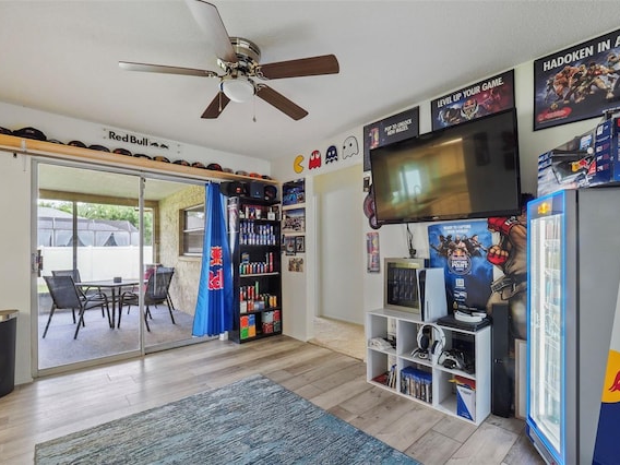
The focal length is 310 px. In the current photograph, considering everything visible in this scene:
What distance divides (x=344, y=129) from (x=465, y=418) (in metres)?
3.01

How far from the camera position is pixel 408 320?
2.50 m

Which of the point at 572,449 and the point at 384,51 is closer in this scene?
the point at 572,449

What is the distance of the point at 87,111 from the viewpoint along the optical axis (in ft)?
10.5

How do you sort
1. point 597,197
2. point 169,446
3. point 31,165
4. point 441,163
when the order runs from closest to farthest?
point 597,197 < point 169,446 < point 441,163 < point 31,165

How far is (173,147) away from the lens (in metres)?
4.06

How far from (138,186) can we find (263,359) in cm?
256

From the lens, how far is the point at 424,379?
2.51m

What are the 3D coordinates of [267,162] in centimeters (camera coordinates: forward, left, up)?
(499, 66, 113)

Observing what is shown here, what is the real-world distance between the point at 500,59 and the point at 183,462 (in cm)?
345

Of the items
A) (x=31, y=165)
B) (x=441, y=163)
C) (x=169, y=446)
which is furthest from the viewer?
(x=31, y=165)

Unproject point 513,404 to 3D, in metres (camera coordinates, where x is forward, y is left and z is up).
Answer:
(2.25, -1.52, -1.28)

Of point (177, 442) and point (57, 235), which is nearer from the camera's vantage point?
point (177, 442)

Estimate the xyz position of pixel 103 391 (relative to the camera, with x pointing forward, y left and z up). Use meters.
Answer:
(2.85, 1.85, -1.43)

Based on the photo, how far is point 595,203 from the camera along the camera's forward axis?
147cm

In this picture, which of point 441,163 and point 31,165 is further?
point 31,165

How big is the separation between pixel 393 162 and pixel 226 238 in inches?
99.7

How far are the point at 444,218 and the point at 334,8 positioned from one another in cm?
168

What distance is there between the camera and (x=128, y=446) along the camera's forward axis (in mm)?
2049

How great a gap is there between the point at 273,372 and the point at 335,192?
3264 mm

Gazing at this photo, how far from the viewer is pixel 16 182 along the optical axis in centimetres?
307

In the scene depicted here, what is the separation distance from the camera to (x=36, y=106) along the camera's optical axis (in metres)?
3.11

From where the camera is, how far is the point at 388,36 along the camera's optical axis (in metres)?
2.00
